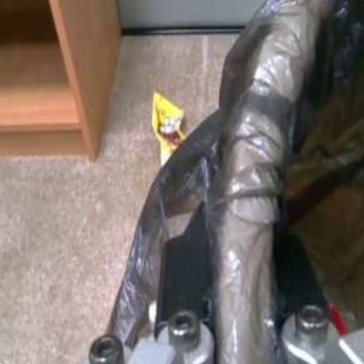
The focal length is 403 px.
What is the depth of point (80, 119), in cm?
67.6
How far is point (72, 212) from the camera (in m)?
0.682
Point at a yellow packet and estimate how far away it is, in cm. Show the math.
Position in the image: (168, 123)
Edges: (152, 128), (182, 125)
Apparent size = sqrt((182 - 152)**2 + (128 - 125)**2) = 30 px
Real size ~ 5.6 cm
Distance = focal length * real size / apparent size = 403 * 5.6 / 30 = 75.2 cm
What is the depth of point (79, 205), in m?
0.686
